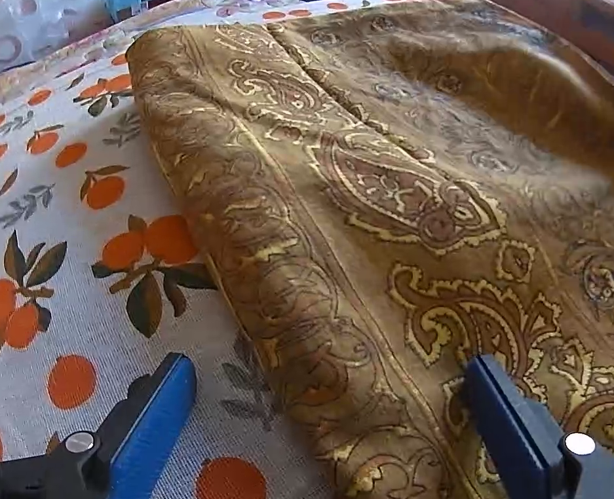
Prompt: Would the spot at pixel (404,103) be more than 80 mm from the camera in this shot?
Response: Yes

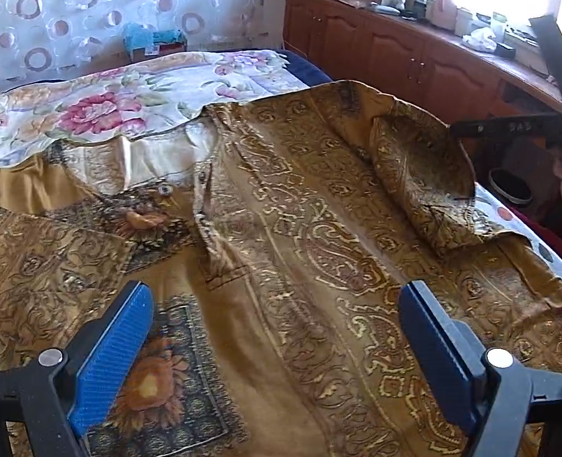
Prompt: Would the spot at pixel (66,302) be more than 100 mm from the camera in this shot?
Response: Yes

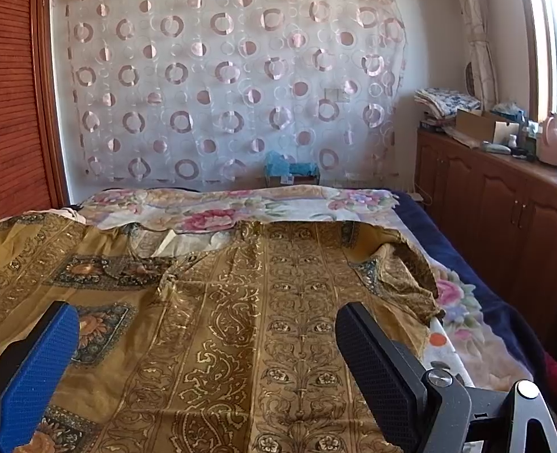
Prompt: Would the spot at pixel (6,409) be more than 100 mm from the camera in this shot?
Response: No

